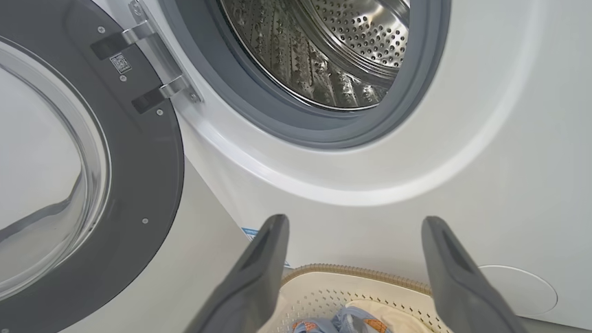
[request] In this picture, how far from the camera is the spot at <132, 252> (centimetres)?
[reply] 49.0 centimetres
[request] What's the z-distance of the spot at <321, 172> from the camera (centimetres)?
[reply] 45.8 centimetres
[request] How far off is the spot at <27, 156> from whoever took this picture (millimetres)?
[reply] 420 millimetres
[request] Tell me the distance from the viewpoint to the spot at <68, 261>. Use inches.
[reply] 18.0 inches
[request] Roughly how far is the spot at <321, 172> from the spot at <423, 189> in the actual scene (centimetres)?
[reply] 14.5 centimetres
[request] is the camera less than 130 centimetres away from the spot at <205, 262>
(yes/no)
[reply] yes
